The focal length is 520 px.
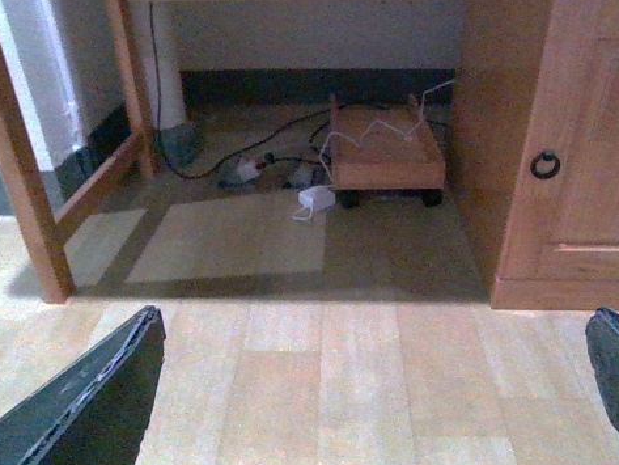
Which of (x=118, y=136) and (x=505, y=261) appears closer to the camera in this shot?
(x=505, y=261)

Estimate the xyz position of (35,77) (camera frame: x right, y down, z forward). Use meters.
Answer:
(-0.533, -0.302, 1.019)

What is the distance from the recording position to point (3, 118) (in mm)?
759

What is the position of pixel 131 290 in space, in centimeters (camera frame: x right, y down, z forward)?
(-32.1, 10.3, 95.9)

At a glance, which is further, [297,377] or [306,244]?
[306,244]

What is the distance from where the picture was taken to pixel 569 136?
2.387 feet

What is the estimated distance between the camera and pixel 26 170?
809 millimetres

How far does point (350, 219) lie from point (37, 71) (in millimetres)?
694

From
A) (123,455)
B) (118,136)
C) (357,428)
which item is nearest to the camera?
(123,455)

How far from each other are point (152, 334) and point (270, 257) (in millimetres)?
937

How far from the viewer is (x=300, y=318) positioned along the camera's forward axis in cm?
88.6

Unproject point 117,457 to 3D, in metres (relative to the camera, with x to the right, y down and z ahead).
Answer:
(-0.031, 0.036, 0.086)

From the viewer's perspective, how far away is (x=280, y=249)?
105.1 centimetres

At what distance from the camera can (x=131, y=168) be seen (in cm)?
132.2

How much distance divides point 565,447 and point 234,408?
0.44 metres

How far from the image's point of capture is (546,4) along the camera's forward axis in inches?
25.91

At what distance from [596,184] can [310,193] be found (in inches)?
23.47

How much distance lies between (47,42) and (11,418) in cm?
114.7

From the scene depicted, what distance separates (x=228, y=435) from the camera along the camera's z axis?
27.86 inches

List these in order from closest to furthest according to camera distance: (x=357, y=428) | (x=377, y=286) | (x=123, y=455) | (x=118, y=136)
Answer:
(x=123, y=455)
(x=357, y=428)
(x=377, y=286)
(x=118, y=136)

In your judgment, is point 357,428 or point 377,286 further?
point 377,286

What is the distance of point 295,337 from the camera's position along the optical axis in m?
0.85

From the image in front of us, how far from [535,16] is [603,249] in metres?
0.39
